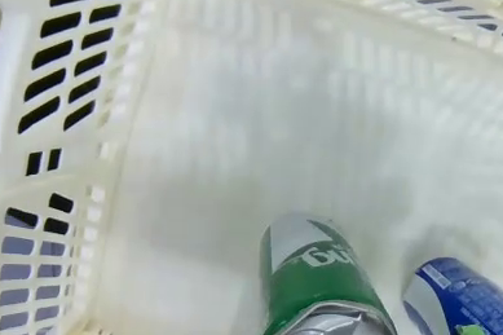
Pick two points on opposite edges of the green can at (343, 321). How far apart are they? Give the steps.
Physical span ≈ 4.5 cm
Edges: (266, 318), (393, 323)
Span in the image = √((393 − 266)² + (323 − 318)²) = 127 px
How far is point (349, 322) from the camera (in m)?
0.152
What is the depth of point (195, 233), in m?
0.271
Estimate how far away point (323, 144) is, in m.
0.267
